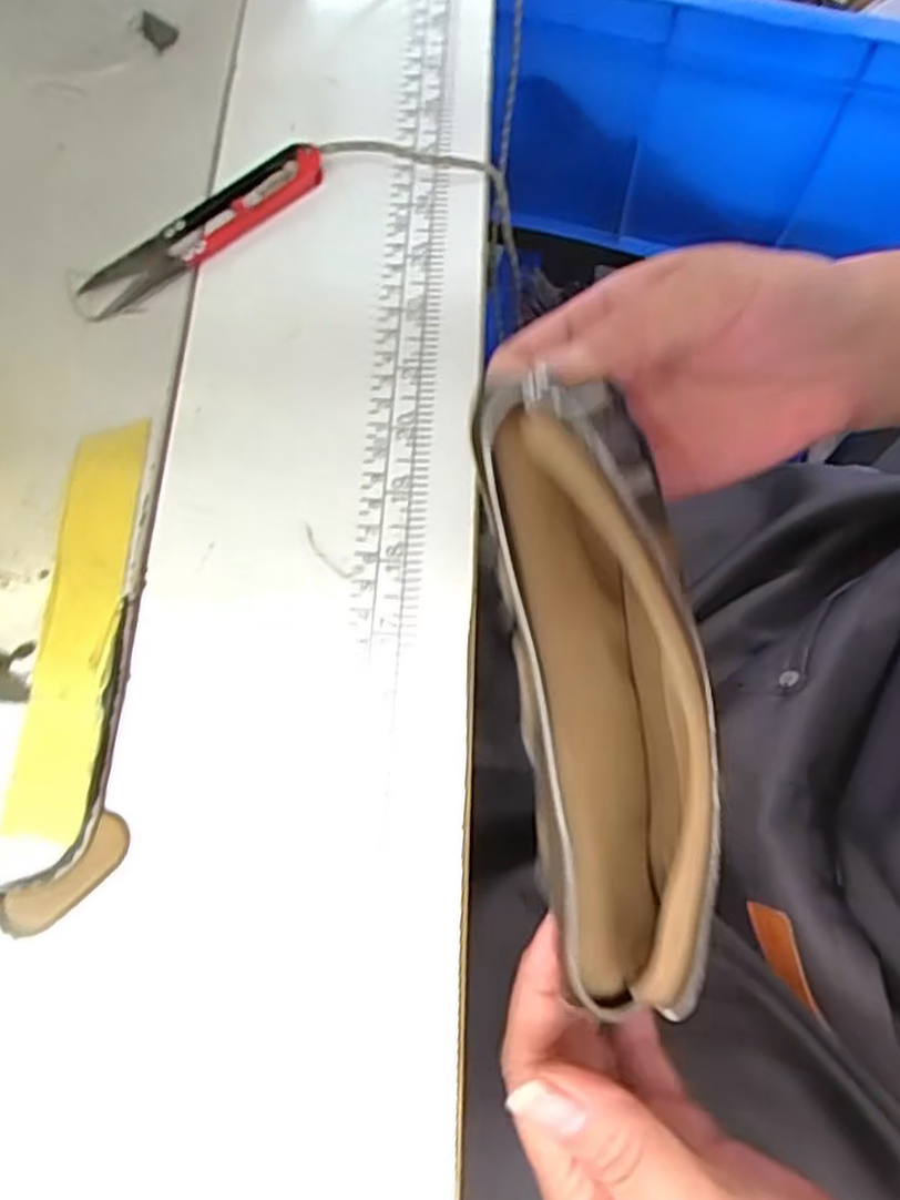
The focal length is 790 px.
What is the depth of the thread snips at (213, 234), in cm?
30.5
